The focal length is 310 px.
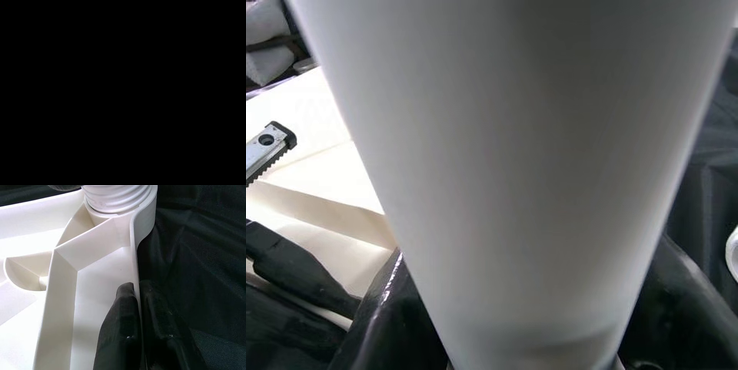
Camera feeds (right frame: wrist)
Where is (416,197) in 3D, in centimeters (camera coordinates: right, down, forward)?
(-1.3, 0.3, 5.5)

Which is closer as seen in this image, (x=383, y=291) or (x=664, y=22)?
(x=664, y=22)

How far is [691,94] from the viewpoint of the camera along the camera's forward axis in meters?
0.047

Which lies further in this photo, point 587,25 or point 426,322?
point 426,322

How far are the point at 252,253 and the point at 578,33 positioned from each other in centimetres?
14.3

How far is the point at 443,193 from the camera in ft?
0.172

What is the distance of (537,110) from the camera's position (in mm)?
44

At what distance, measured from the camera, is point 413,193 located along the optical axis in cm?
5.5

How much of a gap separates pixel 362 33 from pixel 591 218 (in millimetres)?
45

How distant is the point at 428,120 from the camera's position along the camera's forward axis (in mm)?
47

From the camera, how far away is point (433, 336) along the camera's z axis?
0.061 m

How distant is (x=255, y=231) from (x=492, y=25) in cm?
14.3

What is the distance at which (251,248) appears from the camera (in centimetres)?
12.4

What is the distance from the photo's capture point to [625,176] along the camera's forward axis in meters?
0.050

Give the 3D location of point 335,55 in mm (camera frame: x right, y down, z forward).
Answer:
(-23, -18, 45)

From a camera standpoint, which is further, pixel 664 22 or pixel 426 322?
pixel 426 322

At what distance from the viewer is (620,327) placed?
0.059m

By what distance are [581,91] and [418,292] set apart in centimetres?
4.7

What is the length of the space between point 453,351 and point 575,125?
0.049 m

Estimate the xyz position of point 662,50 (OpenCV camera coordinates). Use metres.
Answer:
(0.023, -0.017, 0.042)

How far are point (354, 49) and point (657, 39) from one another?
4.1 centimetres
